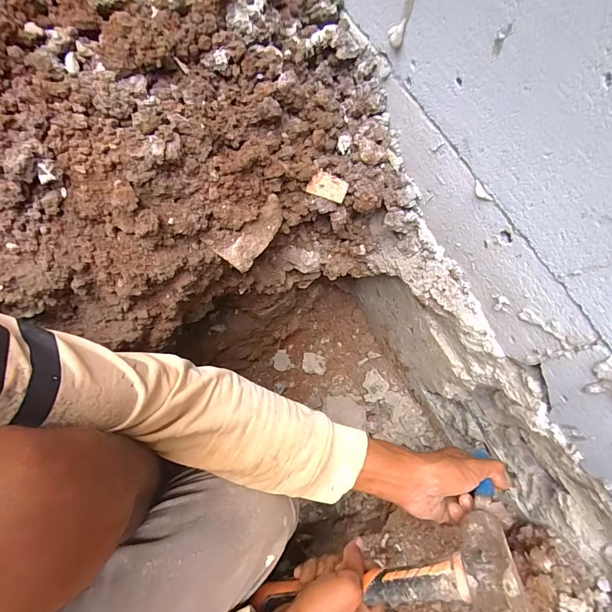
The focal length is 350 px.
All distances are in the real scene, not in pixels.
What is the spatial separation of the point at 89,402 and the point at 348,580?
271mm

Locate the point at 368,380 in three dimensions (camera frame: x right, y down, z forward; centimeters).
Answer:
(10.7, 12.8, 60.6)

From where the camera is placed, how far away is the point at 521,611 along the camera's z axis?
0.255 meters

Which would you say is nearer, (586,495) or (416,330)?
(586,495)

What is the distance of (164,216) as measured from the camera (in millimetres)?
290

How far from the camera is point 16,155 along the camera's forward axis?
0.756 feet

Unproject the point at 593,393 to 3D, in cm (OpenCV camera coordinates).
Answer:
(20.7, 6.3, 25.4)

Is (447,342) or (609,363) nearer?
(609,363)

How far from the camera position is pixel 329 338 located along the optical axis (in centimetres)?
64.4

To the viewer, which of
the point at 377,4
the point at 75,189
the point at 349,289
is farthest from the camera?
the point at 349,289

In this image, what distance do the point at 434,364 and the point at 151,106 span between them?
399 mm

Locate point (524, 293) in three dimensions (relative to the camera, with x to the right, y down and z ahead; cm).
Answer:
(17.1, -1.0, 27.5)

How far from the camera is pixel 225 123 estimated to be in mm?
300

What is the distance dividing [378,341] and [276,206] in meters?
0.356

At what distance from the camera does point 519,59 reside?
20.4 cm

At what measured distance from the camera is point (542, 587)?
33.4 centimetres

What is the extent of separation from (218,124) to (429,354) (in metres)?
0.343

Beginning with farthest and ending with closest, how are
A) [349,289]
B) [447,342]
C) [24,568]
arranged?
1. [349,289]
2. [447,342]
3. [24,568]

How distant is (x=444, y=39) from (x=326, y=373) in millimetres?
500

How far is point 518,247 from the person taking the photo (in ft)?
0.858

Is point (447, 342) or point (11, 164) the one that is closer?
point (11, 164)

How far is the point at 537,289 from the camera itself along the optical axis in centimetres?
26.3

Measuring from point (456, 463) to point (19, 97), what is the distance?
0.494 meters
